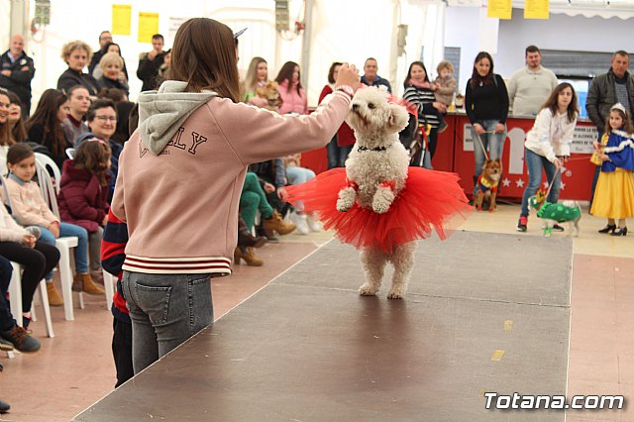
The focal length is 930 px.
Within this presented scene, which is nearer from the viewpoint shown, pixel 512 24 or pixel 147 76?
pixel 147 76

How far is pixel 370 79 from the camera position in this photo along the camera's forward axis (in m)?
9.97

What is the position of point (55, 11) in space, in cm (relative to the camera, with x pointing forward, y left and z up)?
(1020, 287, 219)

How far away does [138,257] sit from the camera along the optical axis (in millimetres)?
2508

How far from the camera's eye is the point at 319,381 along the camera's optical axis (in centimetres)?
224

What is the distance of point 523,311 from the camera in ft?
10.0

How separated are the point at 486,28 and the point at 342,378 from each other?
12.1 meters

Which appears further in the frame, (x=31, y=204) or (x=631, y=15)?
(x=631, y=15)

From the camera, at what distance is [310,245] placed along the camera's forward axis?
796 cm

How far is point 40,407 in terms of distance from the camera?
3.80m

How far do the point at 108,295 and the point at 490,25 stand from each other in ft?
31.3

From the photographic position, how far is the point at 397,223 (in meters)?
3.17

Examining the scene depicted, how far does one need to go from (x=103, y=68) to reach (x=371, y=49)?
3.76 meters

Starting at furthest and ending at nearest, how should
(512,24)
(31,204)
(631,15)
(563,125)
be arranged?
(512,24) → (631,15) → (563,125) → (31,204)

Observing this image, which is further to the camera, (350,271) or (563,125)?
(563,125)

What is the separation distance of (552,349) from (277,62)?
27.5ft

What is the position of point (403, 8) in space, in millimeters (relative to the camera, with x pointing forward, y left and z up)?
(11117, -1039, 2427)

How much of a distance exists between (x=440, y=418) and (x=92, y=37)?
29.9 feet

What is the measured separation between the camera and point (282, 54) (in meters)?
10.6

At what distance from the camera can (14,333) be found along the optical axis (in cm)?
441

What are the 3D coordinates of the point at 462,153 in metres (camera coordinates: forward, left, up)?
(11.16, -1.75, 0.70)

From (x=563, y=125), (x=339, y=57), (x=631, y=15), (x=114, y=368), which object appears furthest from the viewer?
(x=631, y=15)

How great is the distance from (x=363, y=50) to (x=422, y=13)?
1.38 meters
